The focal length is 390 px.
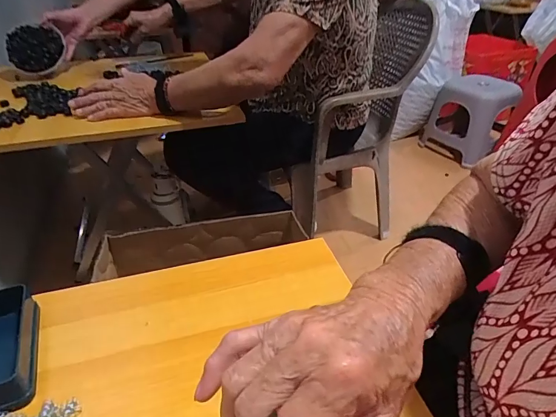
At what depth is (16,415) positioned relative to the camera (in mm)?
290

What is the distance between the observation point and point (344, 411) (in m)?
0.184

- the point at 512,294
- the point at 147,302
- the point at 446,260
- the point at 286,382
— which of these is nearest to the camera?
the point at 286,382

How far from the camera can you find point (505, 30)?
7.701 ft

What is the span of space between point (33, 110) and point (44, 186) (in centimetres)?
76.1

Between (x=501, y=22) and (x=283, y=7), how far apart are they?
2.284 metres

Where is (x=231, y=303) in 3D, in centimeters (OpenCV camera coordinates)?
(-4.6, 9.2, 38.0)

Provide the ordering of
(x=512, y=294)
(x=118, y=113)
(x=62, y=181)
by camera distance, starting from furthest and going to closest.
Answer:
(x=62, y=181)
(x=118, y=113)
(x=512, y=294)

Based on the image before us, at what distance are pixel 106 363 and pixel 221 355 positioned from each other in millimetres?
154

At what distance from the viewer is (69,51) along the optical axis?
1.057 metres

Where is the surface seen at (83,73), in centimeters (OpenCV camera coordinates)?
(-52.6, -36.6, 105.4)

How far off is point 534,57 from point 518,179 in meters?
2.004

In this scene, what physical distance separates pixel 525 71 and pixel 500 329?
2054 mm

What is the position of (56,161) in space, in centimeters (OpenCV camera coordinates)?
(-80.3, -17.0, 141.1)

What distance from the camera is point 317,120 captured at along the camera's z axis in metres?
0.955

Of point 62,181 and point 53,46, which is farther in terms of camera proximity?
point 62,181

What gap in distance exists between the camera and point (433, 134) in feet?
5.998

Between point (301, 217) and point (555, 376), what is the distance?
855 millimetres

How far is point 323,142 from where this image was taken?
0.964 meters

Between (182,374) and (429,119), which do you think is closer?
(182,374)

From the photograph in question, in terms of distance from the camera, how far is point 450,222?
32.5cm

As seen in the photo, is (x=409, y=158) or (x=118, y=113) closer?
(x=118, y=113)

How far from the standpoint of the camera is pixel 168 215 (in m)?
1.106
